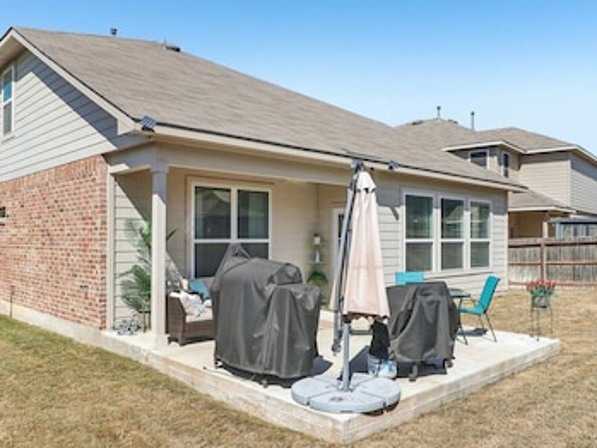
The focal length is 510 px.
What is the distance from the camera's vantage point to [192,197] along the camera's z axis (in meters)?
8.87

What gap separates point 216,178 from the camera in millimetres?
9172

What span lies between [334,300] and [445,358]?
5.27 feet

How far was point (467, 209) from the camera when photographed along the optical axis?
13135 mm

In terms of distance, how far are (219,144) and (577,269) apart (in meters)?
13.4

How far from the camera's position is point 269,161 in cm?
844

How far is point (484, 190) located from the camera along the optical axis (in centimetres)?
1384

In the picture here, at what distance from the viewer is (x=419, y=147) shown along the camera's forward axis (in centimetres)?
1407

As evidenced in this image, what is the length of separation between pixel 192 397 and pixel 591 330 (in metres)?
7.53

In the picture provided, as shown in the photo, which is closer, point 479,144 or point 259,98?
point 259,98

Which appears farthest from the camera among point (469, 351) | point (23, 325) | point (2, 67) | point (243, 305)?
point (2, 67)

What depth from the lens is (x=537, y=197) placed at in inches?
871

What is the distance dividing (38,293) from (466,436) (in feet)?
28.0

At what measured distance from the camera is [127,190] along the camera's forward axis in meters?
8.31

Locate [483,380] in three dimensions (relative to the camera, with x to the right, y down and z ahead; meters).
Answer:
(2.25, 1.89, 5.89)

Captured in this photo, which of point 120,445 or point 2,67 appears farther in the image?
point 2,67

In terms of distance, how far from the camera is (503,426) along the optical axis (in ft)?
15.3

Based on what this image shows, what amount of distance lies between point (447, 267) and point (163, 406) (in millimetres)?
8595

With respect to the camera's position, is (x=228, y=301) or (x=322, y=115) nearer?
(x=228, y=301)

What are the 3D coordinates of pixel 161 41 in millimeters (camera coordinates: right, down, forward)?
(-3626, -4929, 14265)

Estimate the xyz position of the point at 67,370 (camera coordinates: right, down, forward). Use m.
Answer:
(-3.02, 1.95, 7.03)

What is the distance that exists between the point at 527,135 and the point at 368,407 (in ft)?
81.2

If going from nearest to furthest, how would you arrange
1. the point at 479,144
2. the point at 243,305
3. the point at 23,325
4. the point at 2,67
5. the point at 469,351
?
1. the point at 243,305
2. the point at 469,351
3. the point at 23,325
4. the point at 2,67
5. the point at 479,144
